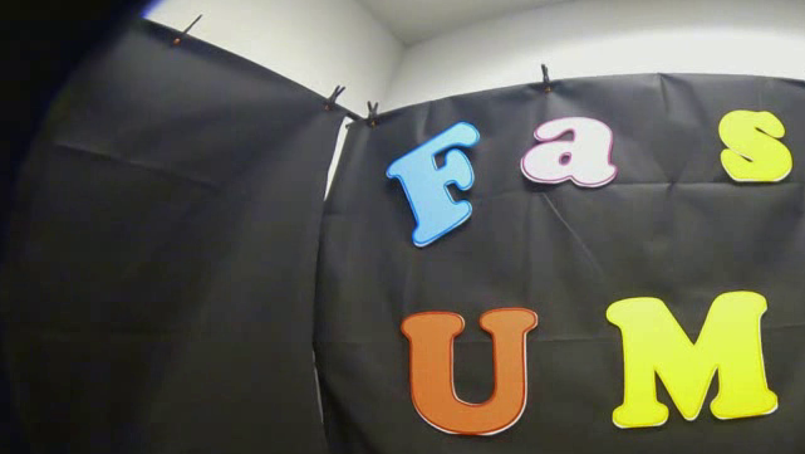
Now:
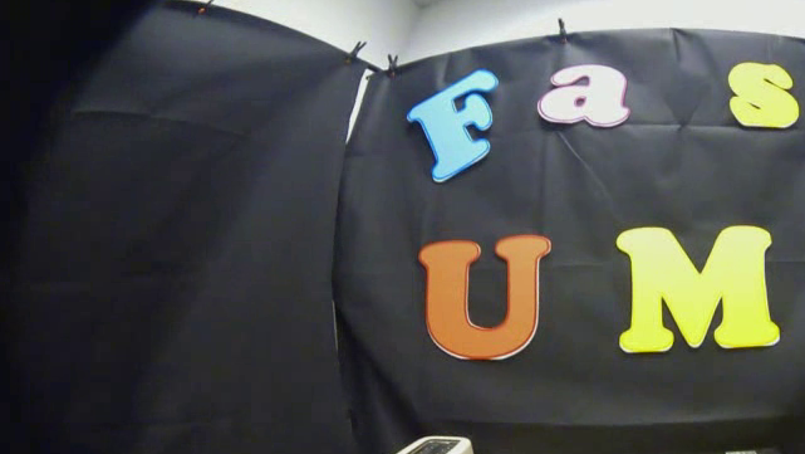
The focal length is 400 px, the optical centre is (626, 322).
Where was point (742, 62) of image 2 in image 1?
[733, 110]
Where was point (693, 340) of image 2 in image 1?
[689, 413]
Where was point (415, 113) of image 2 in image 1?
[394, 169]
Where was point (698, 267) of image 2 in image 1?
[692, 338]
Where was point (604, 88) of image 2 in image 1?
[590, 143]
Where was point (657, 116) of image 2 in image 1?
[646, 173]
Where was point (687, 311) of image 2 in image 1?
[682, 384]
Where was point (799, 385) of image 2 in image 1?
[797, 449]
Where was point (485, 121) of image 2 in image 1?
[466, 180]
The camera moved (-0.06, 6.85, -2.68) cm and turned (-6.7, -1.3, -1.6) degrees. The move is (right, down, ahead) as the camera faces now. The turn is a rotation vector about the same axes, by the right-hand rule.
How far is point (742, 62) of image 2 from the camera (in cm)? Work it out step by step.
Match in image 1: (733, 110)
Lens distortion: too large to triangulate
Estimated depth ≈ 76.6 cm
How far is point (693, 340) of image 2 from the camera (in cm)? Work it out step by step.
Match in image 1: (689, 413)
Lens distortion: too large to triangulate
Estimated depth ≈ 76.1 cm
